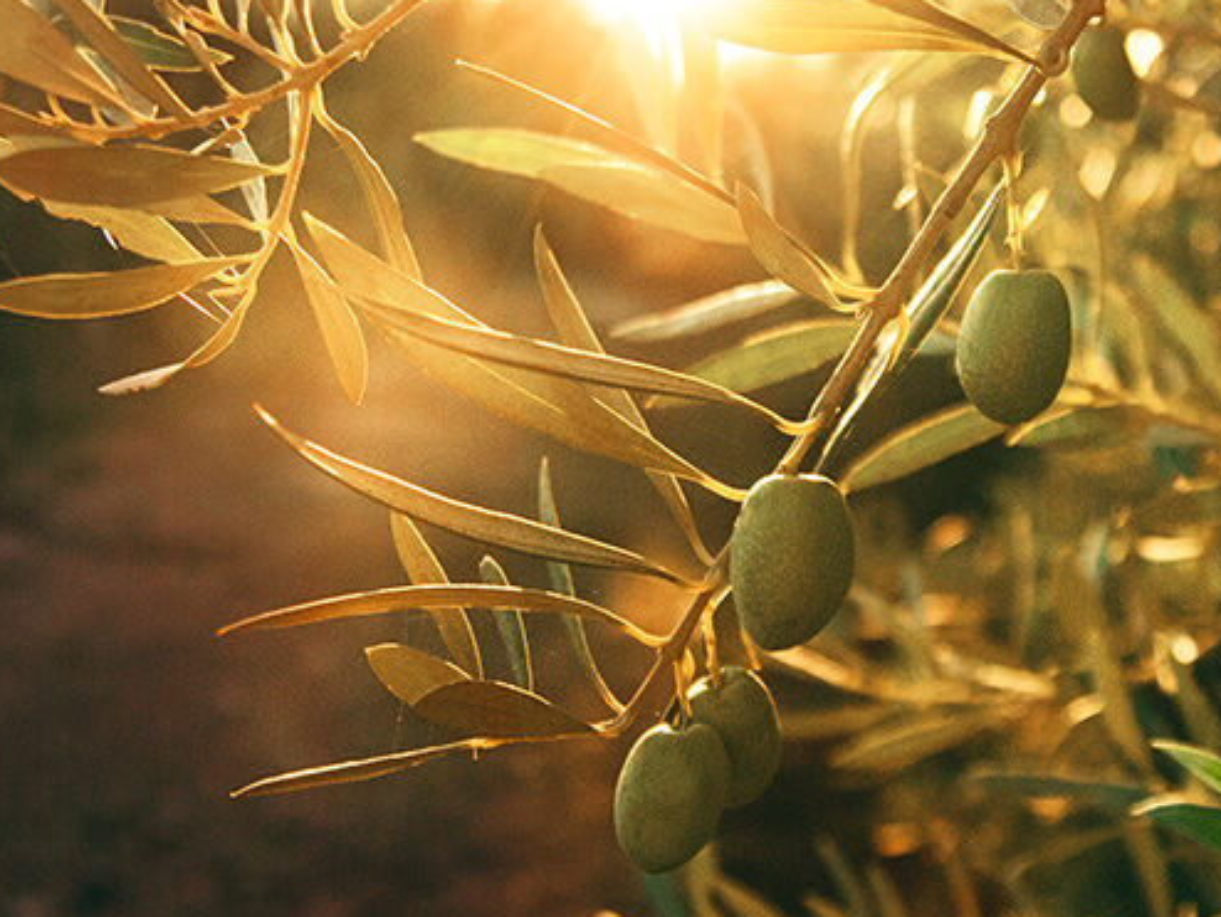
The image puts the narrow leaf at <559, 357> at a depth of 10 in.
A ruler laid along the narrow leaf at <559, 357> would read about 2 in.
